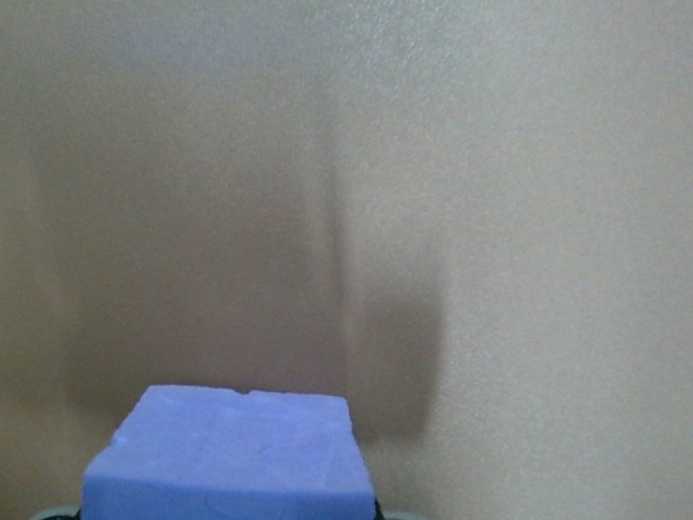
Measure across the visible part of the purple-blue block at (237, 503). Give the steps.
Real size ≈ 6.0 cm
Opposite edges: (83, 503), (373, 503)
Size in pixels = 373 − 83 = 290 px
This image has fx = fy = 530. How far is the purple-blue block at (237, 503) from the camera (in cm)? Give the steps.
Depth = focal length × real size ÷ size in pixels = 530 × 6.0 ÷ 290 = 11.0 cm
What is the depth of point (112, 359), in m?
0.167
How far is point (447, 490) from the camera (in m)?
0.164
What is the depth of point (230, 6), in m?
0.145
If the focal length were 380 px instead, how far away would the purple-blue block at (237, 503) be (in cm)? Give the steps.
Depth = focal length × real size ÷ size in pixels = 380 × 6.0 ÷ 290 = 7.9 cm
